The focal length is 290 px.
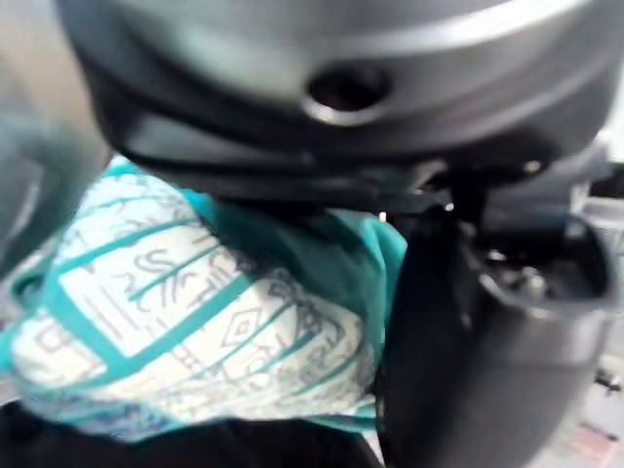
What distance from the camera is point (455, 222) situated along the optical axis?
6.2 cm

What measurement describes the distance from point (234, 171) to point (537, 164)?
57 millimetres

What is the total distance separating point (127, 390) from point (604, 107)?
111mm

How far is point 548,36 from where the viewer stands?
38 mm

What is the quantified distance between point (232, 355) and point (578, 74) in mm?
85

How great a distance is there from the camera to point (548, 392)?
1.93 inches

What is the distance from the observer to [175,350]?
0.067 meters

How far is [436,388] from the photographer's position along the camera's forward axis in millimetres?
61

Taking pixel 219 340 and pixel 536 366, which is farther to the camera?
pixel 219 340

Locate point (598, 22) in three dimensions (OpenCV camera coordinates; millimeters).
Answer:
(37, -31, 37)

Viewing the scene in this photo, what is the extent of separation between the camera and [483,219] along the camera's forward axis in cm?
5.9

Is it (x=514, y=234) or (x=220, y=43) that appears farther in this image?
(x=514, y=234)

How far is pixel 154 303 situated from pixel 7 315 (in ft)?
0.105

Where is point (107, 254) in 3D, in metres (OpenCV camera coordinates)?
(-0.049, 0.001, 0.066)

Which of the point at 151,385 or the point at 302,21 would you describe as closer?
the point at 302,21

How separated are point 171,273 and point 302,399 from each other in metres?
0.048

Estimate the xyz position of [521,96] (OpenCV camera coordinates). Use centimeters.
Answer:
(3.0, -2.3, 4.4)

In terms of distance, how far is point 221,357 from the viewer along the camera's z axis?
2.78 inches

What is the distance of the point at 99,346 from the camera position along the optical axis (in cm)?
6.3

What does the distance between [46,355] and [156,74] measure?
61mm

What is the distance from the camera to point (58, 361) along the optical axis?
6.1cm
